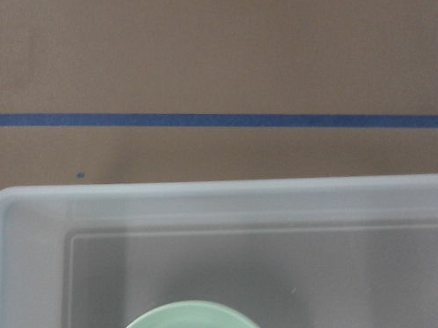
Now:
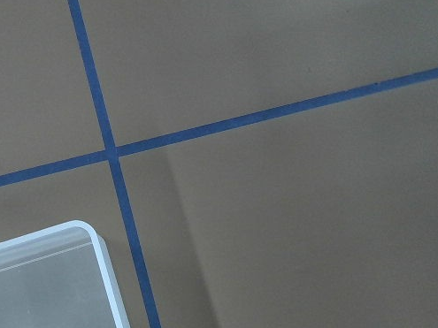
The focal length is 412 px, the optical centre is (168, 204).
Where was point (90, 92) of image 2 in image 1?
out of view
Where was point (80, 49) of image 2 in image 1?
out of view
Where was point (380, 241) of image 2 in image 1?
out of view
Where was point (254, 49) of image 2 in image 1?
out of view
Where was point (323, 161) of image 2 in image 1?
out of view
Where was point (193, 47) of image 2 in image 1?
out of view
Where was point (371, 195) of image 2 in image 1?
out of view
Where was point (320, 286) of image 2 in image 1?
out of view
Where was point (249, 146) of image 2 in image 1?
out of view
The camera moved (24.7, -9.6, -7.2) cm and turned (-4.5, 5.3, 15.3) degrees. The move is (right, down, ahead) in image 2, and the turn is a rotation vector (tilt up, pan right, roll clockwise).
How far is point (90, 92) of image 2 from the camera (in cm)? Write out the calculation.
Match in image 1: out of view, so can't triangulate
Depth ≈ 39.0 cm
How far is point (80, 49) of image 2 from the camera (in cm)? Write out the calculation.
Match in image 1: out of view, so can't triangulate
Depth ≈ 39.2 cm
